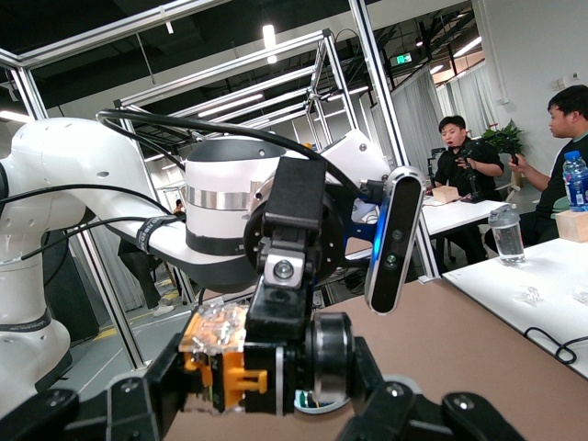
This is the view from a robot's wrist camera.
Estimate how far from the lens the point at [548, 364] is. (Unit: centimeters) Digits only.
72.0
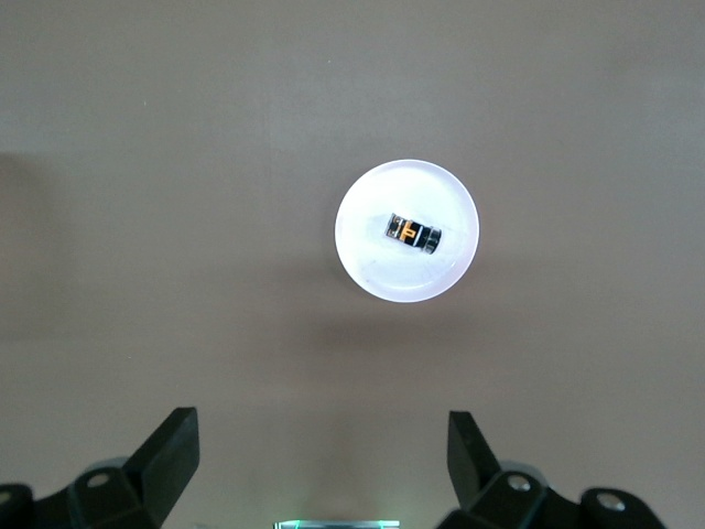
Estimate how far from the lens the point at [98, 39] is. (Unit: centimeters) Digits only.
52.9
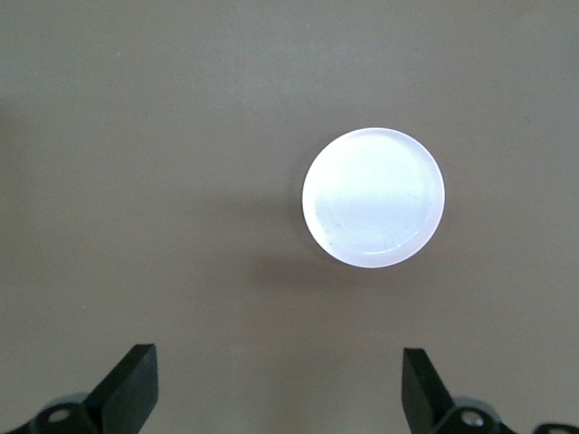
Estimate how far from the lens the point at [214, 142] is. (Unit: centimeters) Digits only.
55.4
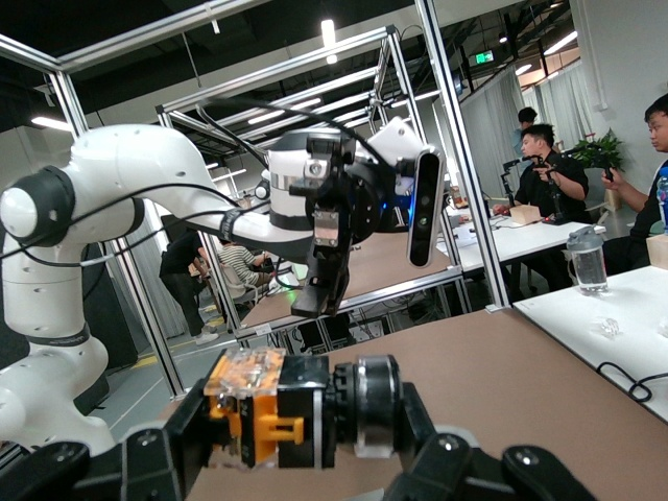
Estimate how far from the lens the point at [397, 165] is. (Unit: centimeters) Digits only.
37.6
